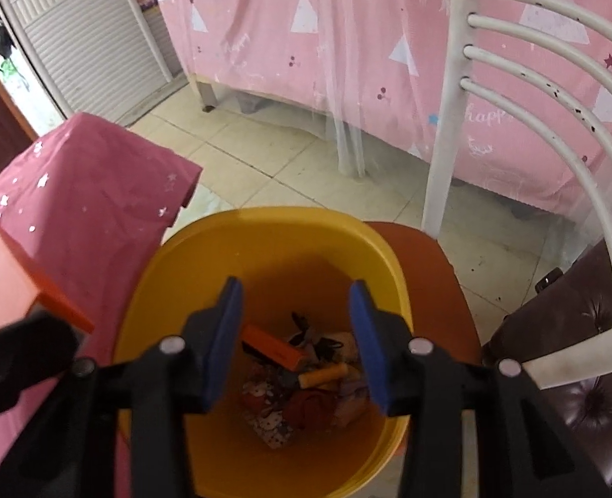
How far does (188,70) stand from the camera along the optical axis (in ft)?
4.335

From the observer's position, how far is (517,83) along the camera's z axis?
519 millimetres

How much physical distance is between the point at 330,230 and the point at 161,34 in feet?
6.995

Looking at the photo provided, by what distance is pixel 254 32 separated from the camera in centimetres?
90.6

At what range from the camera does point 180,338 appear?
0.260ft

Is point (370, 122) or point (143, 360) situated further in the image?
point (370, 122)

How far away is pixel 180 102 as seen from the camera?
5.634 ft

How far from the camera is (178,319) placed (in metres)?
0.278

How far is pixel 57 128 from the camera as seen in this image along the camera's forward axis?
0.214 meters

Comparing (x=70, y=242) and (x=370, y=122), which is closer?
(x=70, y=242)

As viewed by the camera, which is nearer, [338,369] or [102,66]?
[338,369]

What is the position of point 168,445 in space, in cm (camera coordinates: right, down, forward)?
(-2.6, 4.0, 4.8)

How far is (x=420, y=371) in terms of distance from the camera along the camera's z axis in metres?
0.072

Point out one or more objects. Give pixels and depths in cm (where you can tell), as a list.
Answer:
- bin [170, 270]: 25.4 cm
- brown tufted seat [602, 381]
- yellow tube [325, 374]: 33.6 cm
- white slatted chair [576, 106]
- small orange box [276, 348]: 35.0 cm

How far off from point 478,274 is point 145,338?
0.879 metres

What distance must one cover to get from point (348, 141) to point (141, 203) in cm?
82.6

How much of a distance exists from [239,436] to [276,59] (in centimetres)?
108.4

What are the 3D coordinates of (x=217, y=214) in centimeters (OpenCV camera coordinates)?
(-7.7, -2.9, 26.1)
